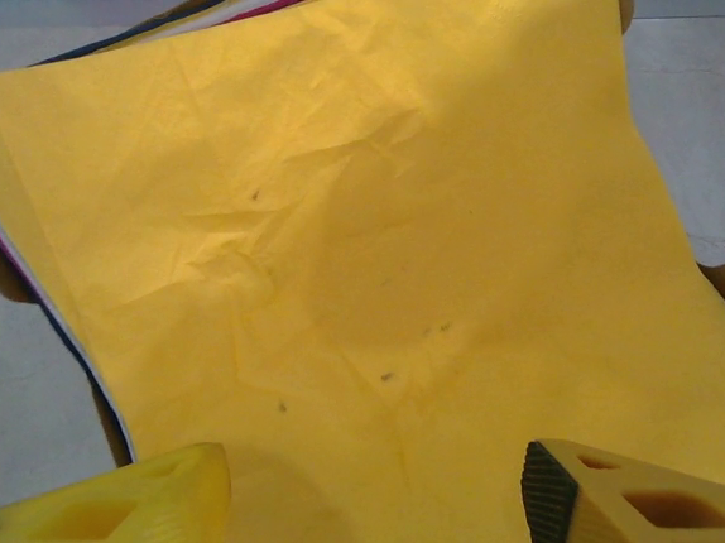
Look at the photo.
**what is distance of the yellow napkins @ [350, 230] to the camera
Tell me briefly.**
0.167 metres or so.

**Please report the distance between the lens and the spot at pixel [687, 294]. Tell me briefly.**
It's about 0.150 metres away.

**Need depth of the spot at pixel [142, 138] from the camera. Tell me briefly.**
Somewhere near 0.158 metres.

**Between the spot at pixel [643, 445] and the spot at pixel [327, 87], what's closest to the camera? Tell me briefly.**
The spot at pixel [643, 445] is closest.

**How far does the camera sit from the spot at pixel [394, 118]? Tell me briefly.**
Its depth is about 0.169 metres.

